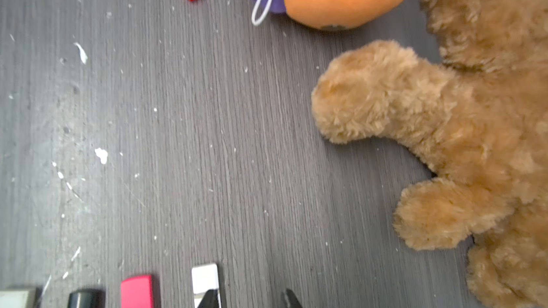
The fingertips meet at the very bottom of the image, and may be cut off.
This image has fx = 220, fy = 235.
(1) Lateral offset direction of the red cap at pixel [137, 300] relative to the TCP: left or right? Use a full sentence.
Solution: In the photo, the red cap at pixel [137, 300] is found to the left of the gripper.
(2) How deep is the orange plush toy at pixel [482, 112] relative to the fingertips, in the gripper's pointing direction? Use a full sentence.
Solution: Depth-wise, along the approach, the orange plush toy at pixel [482, 112] lies in front of the fingers by 4.0in.
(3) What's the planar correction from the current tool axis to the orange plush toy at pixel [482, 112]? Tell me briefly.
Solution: Move the gripper 6.5in to the right and 2.1in up.
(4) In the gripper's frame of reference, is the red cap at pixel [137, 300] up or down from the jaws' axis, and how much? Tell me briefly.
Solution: Move the gripper 1.9in down.
